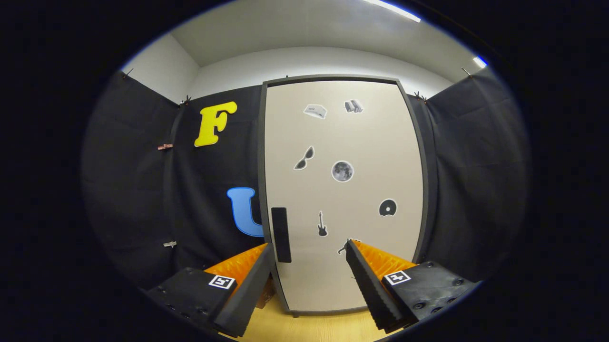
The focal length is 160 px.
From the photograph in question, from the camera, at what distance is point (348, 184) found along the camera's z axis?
0.304 metres

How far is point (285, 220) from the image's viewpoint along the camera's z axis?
1.019ft

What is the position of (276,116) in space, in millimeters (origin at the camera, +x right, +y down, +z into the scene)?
(-74, -163, 332)

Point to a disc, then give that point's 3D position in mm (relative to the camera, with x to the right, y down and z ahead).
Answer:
[387,208], at (166, 76, 290)

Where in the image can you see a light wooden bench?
(304, 327)

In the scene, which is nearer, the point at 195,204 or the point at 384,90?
the point at 384,90

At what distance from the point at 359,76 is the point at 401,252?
20.75 inches

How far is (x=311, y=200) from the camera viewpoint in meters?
0.309

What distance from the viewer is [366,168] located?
303mm

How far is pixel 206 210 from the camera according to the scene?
759mm

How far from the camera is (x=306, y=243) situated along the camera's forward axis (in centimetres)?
30.4

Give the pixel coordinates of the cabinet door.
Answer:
[352, 142]

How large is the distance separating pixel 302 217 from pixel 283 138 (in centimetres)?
19.6

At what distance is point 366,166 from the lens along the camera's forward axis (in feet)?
0.996

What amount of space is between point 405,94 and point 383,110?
11.7cm

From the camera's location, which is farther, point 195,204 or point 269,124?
point 195,204

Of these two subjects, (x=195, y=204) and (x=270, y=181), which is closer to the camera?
(x=270, y=181)

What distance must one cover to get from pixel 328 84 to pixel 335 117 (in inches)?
4.65

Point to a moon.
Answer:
(342, 171)

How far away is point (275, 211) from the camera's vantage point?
31.3 cm

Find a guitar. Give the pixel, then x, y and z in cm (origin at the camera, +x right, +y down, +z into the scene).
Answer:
(321, 226), at (2.7, 11.5, 30.3)

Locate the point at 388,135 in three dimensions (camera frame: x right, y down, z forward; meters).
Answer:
(0.178, -0.108, 0.304)
